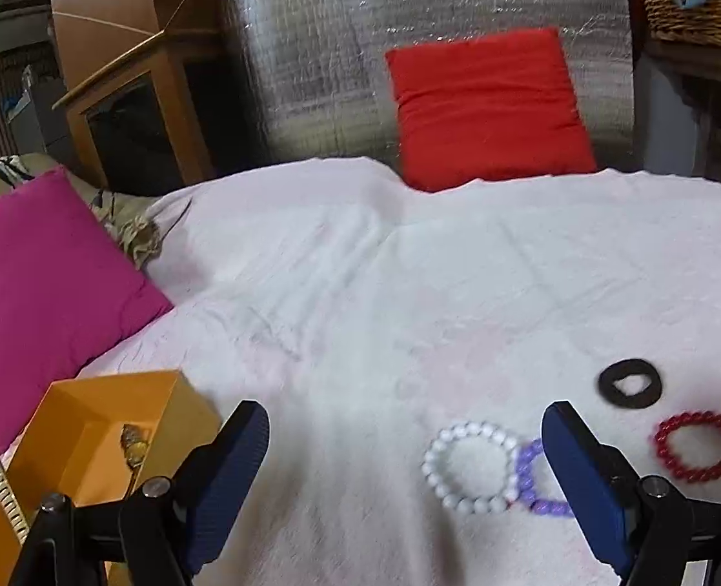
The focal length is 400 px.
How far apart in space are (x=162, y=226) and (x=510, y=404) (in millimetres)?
608

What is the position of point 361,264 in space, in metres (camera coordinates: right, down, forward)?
(0.001, -0.033, 0.471)

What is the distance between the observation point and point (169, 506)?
0.226ft

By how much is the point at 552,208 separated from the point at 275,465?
1.495 feet

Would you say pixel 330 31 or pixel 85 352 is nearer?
pixel 85 352

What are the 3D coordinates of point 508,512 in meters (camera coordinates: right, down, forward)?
(0.081, 0.124, 0.188)

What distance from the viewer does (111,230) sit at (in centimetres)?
60.0

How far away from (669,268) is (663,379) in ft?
0.535

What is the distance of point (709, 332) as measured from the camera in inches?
9.16

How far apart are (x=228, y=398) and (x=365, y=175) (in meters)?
0.420

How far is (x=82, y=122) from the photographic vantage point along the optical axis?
81.3 centimetres

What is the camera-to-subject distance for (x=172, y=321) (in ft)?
1.599

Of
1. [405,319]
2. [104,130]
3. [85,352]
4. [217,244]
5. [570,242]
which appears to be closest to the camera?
[405,319]

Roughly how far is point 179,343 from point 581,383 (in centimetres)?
41.0

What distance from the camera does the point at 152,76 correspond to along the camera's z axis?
729 mm

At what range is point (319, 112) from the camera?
37.51 inches

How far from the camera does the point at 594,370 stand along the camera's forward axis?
9.63 inches

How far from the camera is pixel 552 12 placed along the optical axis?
67.2 centimetres

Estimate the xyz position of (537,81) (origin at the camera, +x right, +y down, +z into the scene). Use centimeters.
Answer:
(36.0, -45.0, 68.8)

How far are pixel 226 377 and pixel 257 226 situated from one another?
29.3 centimetres

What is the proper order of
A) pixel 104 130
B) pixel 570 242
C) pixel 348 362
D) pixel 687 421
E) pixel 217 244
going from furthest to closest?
1. pixel 104 130
2. pixel 217 244
3. pixel 570 242
4. pixel 348 362
5. pixel 687 421

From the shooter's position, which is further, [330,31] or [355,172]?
[330,31]

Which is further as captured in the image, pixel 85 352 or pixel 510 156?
pixel 510 156
